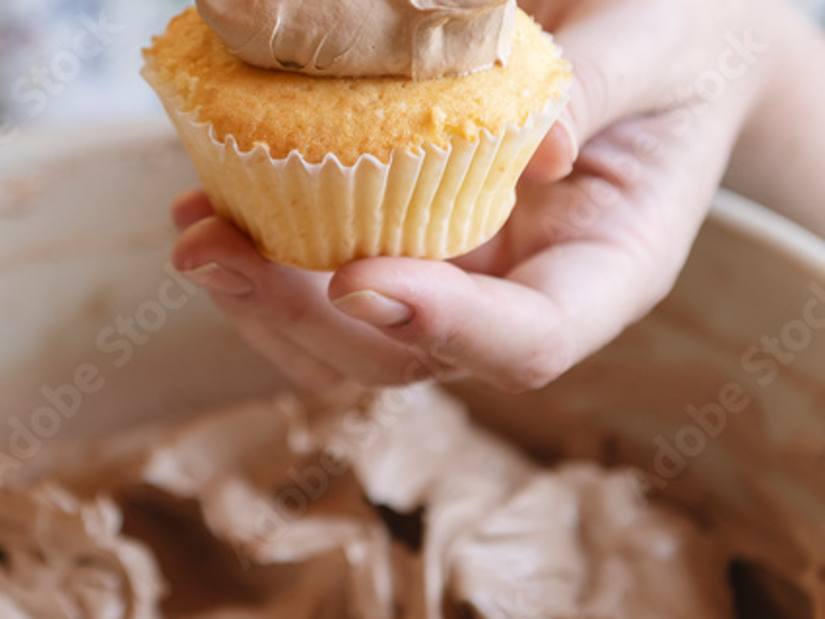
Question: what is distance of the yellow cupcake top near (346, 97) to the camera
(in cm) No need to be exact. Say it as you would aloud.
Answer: forty-two centimetres

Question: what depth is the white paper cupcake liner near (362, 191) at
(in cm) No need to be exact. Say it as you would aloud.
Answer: forty-three centimetres

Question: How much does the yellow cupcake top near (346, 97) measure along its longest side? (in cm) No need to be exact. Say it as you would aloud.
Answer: seven centimetres

